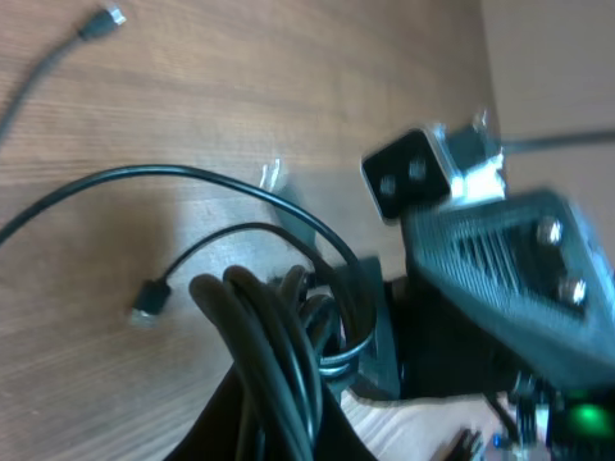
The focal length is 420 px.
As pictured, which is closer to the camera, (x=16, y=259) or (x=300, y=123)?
(x=16, y=259)

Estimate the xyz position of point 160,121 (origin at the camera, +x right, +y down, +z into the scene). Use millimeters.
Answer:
(-87, -65, 239)

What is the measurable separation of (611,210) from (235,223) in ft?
2.466

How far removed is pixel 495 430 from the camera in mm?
646

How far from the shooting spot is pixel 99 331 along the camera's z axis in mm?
199

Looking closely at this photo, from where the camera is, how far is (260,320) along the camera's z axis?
7.7cm

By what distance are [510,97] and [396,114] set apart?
45.7 cm

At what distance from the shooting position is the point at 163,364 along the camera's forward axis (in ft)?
0.738

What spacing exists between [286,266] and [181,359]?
108 mm

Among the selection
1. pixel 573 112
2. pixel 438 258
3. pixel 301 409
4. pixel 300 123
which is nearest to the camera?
pixel 301 409

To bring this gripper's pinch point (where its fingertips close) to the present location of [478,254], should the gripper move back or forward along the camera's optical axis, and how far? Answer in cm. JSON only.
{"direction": "forward", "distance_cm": 3.8}

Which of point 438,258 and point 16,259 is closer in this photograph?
point 438,258

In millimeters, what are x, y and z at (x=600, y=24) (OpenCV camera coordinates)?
(490, -346, 732)

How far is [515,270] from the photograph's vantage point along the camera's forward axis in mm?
136

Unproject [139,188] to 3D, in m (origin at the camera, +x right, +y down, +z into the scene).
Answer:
(-0.094, -0.023, 0.224)

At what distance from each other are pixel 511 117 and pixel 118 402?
848 mm

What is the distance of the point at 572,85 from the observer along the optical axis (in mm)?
765

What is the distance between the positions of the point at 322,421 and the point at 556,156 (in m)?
0.875

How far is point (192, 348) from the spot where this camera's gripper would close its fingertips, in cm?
16.2

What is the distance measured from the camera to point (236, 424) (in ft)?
0.205

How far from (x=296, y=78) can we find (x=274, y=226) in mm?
130

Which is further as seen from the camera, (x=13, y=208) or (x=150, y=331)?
(x=150, y=331)

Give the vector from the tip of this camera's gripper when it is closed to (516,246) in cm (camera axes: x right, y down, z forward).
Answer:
(7.5, -2.9, 4.3)

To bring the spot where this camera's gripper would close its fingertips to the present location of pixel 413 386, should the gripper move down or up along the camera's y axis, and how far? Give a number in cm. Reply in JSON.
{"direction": "down", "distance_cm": 3.2}

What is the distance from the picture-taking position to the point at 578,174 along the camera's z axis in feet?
2.556

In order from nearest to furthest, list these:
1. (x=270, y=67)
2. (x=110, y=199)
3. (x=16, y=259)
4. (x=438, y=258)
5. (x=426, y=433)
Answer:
(x=438, y=258) → (x=16, y=259) → (x=110, y=199) → (x=270, y=67) → (x=426, y=433)

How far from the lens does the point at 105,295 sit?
20.3 cm
